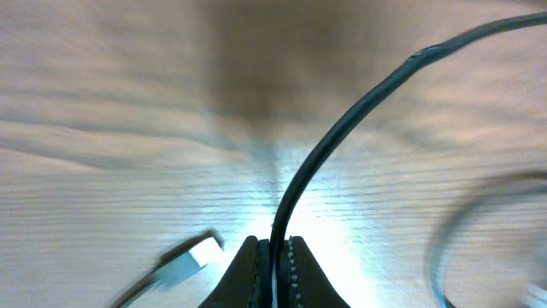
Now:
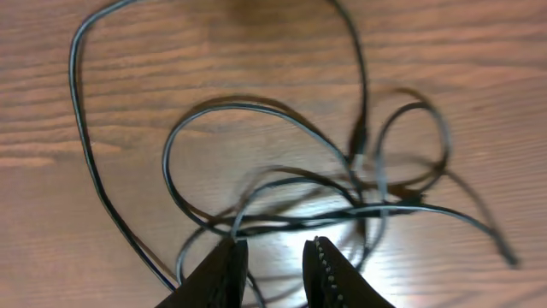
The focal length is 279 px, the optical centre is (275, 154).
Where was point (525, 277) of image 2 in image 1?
out of view
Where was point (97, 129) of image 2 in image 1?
out of view
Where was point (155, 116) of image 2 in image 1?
[15, 132]
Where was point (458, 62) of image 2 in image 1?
[467, 112]
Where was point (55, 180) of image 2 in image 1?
out of view
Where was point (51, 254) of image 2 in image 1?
out of view
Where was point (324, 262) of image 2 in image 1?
on the gripper
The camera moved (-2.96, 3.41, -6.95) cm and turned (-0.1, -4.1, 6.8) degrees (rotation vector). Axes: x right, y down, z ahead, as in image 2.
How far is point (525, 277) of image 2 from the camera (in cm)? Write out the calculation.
Match in image 1: out of view, so can't triangulate
Depth ~ 24.1 cm
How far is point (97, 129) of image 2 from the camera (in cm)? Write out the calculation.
Match in image 1: out of view, so can't triangulate
Depth ~ 22.8 cm
